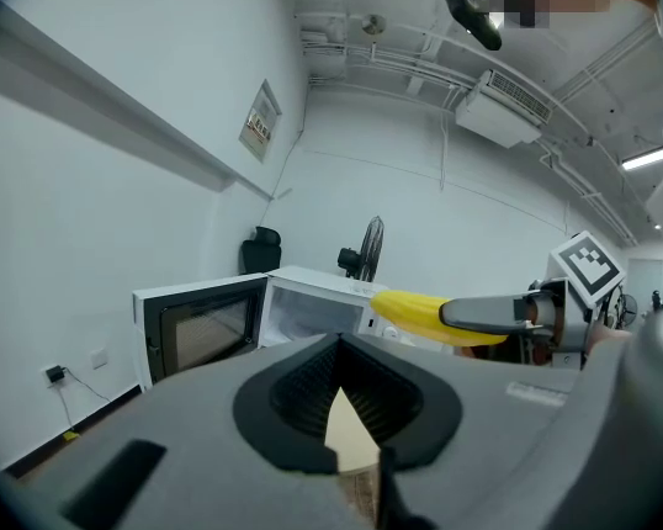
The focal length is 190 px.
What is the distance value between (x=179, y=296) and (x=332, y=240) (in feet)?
5.757

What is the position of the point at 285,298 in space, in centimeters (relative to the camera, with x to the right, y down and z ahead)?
(-19.8, 14.7, 79.0)

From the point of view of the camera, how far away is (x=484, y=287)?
1925 millimetres

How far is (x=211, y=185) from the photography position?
110.9 cm

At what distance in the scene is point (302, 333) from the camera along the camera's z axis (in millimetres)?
655

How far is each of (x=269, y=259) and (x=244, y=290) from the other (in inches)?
55.24

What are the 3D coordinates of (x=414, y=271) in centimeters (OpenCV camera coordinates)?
(91.7, 8.6, 195.8)

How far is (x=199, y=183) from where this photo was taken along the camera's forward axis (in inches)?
38.81

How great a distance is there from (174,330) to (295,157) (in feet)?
7.001

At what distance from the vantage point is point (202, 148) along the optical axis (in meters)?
0.772

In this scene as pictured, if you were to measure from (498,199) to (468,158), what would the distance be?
2.169 ft

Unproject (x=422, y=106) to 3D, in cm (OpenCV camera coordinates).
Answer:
(116.1, -200.3, 173.8)

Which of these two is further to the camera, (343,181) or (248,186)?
(343,181)

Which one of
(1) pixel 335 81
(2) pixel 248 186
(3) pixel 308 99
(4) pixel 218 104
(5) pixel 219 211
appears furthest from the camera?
(3) pixel 308 99

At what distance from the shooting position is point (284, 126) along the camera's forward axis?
5.037 ft

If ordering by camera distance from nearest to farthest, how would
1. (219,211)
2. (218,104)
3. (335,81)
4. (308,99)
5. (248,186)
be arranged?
(218,104), (219,211), (248,186), (335,81), (308,99)

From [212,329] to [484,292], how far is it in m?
2.678

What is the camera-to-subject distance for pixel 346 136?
1.865 meters

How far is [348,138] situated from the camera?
6.129 ft

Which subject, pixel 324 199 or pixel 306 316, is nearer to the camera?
pixel 306 316

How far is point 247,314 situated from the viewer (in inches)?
19.42

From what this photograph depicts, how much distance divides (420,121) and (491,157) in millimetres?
1093

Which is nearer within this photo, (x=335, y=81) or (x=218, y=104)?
(x=218, y=104)
